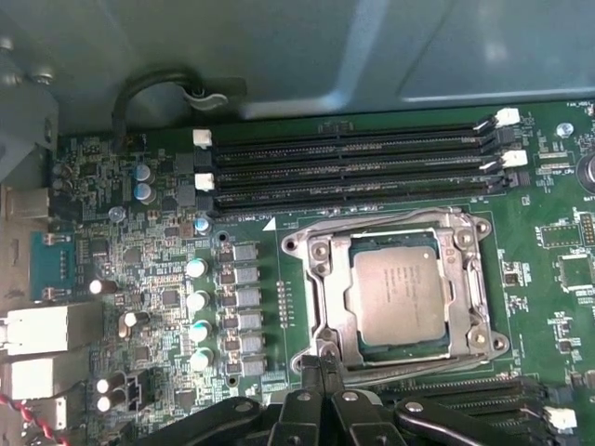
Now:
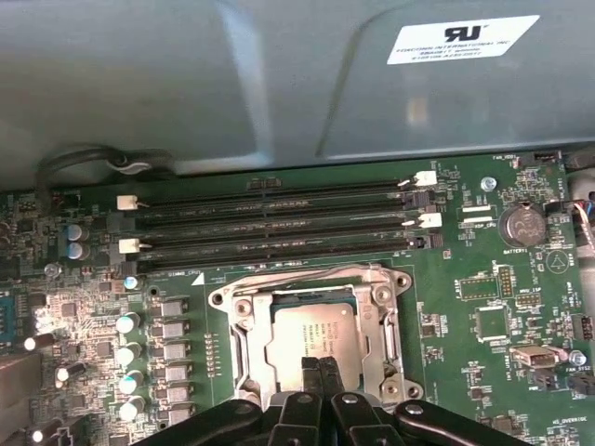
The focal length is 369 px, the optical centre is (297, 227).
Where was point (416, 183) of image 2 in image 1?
[496, 124]
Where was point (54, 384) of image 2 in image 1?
[117, 334]
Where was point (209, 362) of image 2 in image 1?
[282, 312]
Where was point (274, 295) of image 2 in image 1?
[352, 239]
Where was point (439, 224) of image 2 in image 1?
[525, 162]
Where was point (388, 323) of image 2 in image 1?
[471, 268]
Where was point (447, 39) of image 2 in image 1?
out of view
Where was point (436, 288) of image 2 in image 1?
[517, 235]
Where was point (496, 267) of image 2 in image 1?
[577, 214]
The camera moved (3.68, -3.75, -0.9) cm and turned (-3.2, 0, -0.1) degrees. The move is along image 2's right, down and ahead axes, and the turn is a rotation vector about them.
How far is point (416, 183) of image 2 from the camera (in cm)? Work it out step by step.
In image 1: (496, 124)
Lens distortion: small
Without the rotation = (496, 124) rotated by (3.2, 0, 0.1) degrees = (500, 102)
Disparity in x = 500 - 416 = 84 px
Pixels from centre = 500 - 297 = 203 px
Depth = (focal length * move right - pixels from centre * move ahead) / disparity = (369 * 3.68 - 203 * (-0.9)) / 84 = (1357.92 - (-182.7)) / 84 = 1540.62 / 84 = 18.3 cm
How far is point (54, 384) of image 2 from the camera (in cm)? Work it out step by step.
In image 1: (117, 334)
Lens distortion: small
Without the rotation = (117, 334) rotated by (3.2, 0, 0.1) degrees = (119, 312)
Disparity in y = 312 - 384 = -72 px
Pixels from centre = 312 - 227 = 85 px
Depth = (focal length * move down - pixels from centre * move ahead) / disparity = (369 * (-3.75) - 85 * (-0.9)) / (-72) = (-1383.75 - (-76.5)) / (-72) = -1307.25 / (-72) = 18.2 cm
